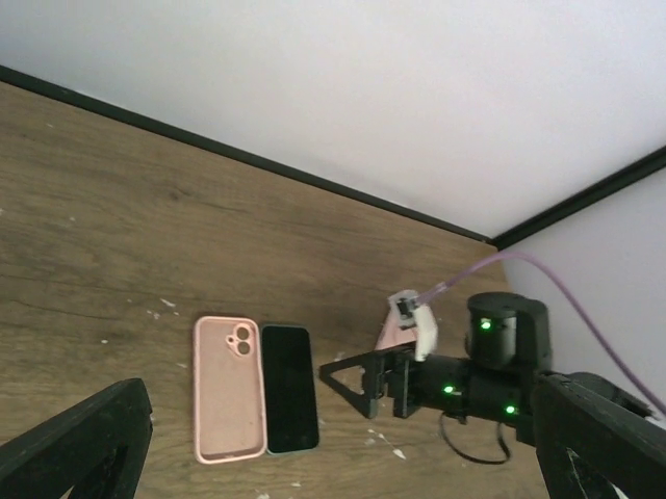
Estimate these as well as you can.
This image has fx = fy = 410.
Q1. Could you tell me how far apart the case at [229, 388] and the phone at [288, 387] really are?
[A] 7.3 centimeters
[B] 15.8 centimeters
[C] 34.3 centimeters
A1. [A] 7.3 centimeters

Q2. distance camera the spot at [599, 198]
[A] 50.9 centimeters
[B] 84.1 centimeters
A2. [B] 84.1 centimeters

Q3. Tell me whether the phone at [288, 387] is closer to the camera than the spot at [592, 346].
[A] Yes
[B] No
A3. [A] Yes

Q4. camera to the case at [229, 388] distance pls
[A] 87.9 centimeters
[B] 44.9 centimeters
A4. [B] 44.9 centimeters

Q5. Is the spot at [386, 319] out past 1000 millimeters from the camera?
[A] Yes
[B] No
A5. [B] No

